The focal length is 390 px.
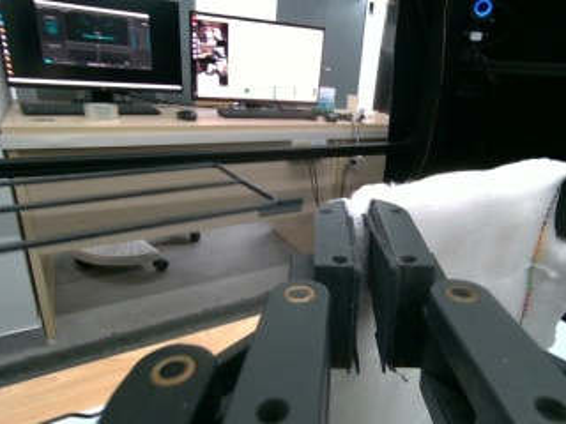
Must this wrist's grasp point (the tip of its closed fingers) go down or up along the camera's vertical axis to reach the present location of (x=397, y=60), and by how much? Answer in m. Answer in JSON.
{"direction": "up", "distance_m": 0.575}

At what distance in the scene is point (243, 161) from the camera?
117.3 cm

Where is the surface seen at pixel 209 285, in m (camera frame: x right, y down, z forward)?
(-0.327, 0.332, 1.776)

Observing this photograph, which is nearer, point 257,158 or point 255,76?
point 257,158

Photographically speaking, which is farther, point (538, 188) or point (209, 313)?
point (209, 313)

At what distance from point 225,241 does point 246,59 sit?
3.230 ft

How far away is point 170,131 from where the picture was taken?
4.378ft

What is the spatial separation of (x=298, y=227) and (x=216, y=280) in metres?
0.519

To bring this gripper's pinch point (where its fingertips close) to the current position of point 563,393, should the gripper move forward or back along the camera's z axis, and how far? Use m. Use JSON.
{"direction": "back", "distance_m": 0.073}

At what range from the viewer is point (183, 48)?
5.476 ft

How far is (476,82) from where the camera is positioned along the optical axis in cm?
140.6

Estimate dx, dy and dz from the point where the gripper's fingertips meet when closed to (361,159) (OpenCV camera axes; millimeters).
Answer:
(349, -251, 1658)

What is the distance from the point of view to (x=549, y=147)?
4.074ft

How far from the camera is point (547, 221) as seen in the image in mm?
143

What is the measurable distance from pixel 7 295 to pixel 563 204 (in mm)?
1521

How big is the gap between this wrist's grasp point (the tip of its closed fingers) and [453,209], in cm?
3.9

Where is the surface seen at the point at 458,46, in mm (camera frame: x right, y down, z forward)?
(659, -621, 1377)

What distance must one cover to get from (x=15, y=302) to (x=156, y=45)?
42.50 inches

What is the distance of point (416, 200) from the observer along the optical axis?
0.391 ft

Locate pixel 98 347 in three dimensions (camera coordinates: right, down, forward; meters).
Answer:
(-0.633, 0.467, 1.381)

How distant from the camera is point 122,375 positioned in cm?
48.2

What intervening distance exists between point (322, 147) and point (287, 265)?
849 mm

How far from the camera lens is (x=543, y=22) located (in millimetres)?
1209

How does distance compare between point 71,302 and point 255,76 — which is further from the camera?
point 255,76

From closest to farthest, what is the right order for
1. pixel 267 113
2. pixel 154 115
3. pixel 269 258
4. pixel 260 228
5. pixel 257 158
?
pixel 257 158 < pixel 154 115 < pixel 267 113 < pixel 269 258 < pixel 260 228

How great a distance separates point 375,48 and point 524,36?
4.820 metres

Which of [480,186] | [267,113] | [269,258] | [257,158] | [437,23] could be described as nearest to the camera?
[480,186]
